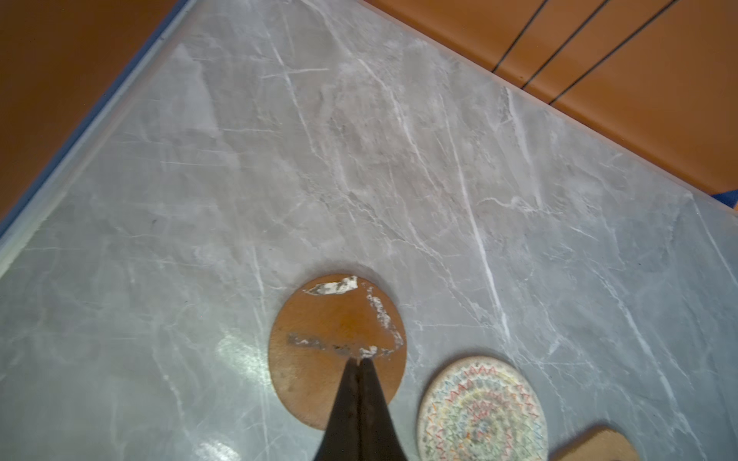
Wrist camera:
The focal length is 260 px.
Q1. farther from camera: the spot at pixel (112, 26) or the brown disc coaster at (337, 319)?
A1. the spot at pixel (112, 26)

Q2. How far from the camera would you say the spot at pixel (423, 314) is?
A2. ~0.225 m

Q3. How far is the brown disc coaster at (337, 319) away from the spot at pixel (423, 314)?
A3. ~0.075 m

Q4. Need to know if the spot at pixel (617, 16) is further from the camera than the spot at pixel (584, 101).
A4. no

Q5. In three-dimensional space, how far apart are the spot at pixel (617, 16) and the spot at pixel (63, 292)?
A5. ~0.492 m

Q6. Depth estimate for the spot at pixel (566, 327), please.
A6. ~0.231 m

Q7. In this picture, how far from the camera is the spot at pixel (597, 186)?
A7. ~0.258 m

